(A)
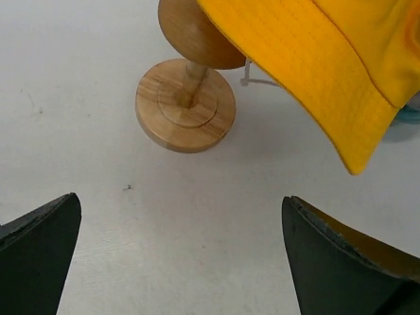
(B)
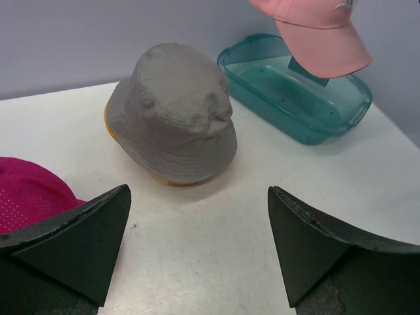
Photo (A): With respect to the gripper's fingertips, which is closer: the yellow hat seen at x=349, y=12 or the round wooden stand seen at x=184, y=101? The yellow hat.
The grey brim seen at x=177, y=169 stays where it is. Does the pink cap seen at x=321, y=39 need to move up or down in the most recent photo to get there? Down.
